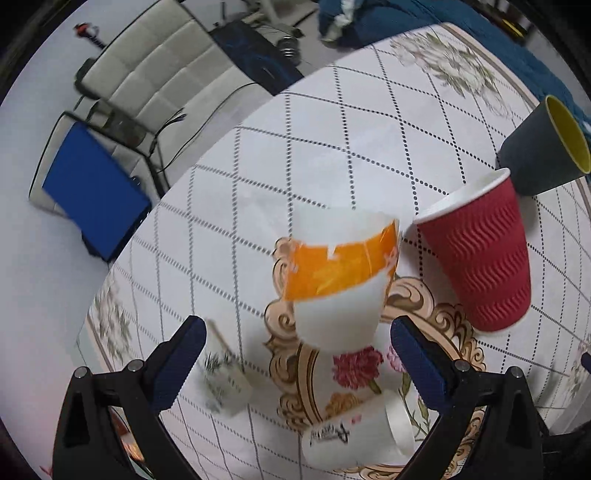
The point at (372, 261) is seven centimetres above the table.
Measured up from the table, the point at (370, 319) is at five centimetres.
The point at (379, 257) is seven centimetres above the table.
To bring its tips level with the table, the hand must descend seven centimetres.
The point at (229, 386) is four centimetres above the table.
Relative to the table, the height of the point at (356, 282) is seven centimetres.
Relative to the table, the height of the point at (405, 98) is zero centimetres.
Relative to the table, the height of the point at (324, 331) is six centimetres.
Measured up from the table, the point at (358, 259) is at seven centimetres.
